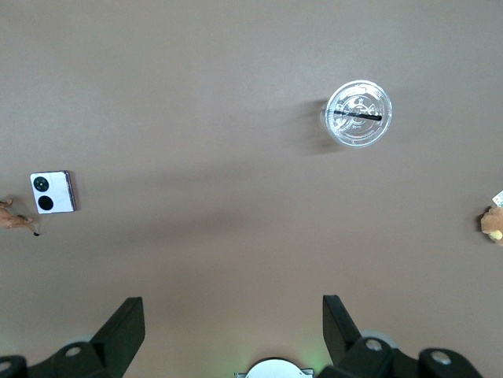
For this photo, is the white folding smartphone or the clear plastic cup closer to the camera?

the clear plastic cup

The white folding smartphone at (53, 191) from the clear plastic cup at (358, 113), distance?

approximately 0.600 meters

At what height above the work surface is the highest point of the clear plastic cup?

approximately 0.177 meters

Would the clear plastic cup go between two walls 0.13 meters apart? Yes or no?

yes

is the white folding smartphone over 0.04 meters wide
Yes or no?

yes

